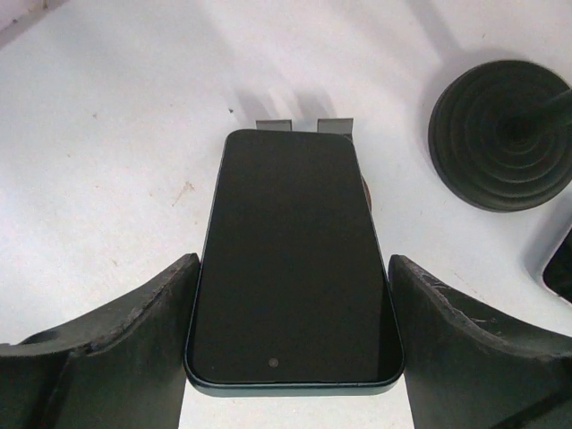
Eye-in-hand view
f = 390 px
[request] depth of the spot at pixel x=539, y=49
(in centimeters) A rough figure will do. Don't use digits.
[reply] twenty-eight centimetres
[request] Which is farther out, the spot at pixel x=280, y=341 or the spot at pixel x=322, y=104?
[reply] the spot at pixel x=322, y=104
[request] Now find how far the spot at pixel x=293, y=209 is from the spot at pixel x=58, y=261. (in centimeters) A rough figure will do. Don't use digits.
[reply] twenty-three centimetres
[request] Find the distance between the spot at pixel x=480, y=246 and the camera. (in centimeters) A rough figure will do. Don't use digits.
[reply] twenty-eight centimetres
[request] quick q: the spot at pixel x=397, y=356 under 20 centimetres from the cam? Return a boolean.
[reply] true
